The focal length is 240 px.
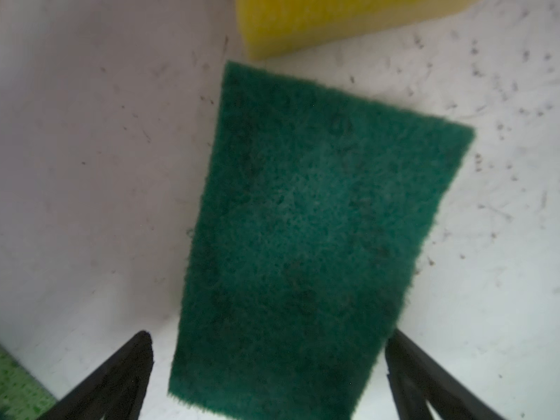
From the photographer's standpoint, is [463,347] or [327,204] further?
[463,347]

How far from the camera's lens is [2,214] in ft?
0.33

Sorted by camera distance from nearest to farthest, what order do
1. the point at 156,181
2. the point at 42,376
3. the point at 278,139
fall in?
the point at 278,139 < the point at 156,181 < the point at 42,376

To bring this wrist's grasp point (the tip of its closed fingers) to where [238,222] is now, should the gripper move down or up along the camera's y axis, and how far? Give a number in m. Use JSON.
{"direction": "up", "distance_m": 0.045}

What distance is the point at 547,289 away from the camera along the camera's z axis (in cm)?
9.4

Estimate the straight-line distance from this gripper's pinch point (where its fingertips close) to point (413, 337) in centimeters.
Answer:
6.2

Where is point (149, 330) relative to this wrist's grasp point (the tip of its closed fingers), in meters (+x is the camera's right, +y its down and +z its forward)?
(-0.056, 0.004, 0.014)

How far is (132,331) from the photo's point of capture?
0.360 feet

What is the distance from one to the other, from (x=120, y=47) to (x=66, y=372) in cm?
14.7

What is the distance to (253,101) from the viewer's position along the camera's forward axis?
6.8 centimetres

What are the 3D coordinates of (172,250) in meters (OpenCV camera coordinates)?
(-0.046, 0.016, 0.099)

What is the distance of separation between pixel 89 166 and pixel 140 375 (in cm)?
7.8

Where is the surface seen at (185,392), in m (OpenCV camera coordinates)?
(-0.037, 0.066, 0.090)

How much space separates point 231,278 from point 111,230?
61 millimetres

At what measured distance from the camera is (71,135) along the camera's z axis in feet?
0.29

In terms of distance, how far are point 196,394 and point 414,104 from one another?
4.99 inches

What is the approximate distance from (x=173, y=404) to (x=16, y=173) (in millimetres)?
123

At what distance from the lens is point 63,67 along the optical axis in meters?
0.08

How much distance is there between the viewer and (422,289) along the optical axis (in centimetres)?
9.7

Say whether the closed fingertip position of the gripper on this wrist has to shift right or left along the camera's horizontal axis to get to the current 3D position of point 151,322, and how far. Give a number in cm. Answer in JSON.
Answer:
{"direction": "left", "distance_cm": 5.4}

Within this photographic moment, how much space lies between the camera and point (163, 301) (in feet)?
0.34

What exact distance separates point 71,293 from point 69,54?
0.10m

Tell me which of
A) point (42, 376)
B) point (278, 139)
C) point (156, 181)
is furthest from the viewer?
point (42, 376)

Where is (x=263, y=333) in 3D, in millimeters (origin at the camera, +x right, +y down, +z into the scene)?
(-6, 40, 82)

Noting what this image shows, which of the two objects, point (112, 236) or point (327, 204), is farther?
point (112, 236)

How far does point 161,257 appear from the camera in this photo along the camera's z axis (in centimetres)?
10.0
